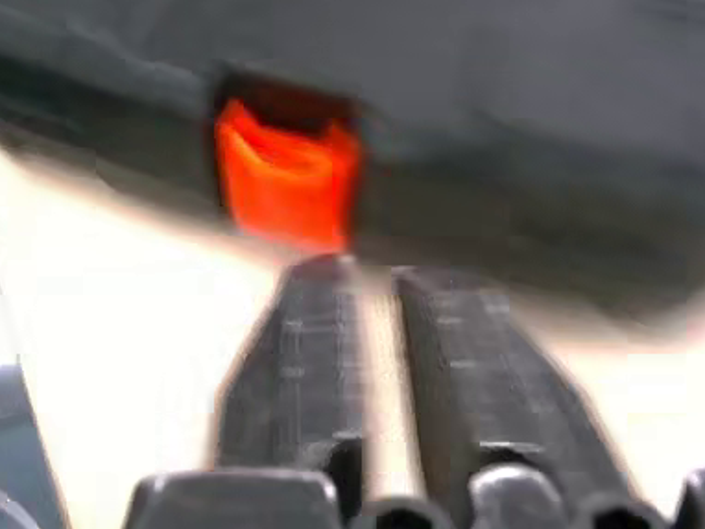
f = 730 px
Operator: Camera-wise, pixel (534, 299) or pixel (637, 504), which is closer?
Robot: The closer one is pixel (637, 504).
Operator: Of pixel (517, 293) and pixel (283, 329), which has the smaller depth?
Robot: It's pixel (283, 329).
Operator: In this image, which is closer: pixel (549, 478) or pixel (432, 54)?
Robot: I'd say pixel (549, 478).
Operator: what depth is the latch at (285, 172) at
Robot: Depth: 16.5 centimeters.
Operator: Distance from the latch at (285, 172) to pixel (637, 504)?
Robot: About 11.8 centimeters, straight-line.
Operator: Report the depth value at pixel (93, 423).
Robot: About 19.0 centimeters.
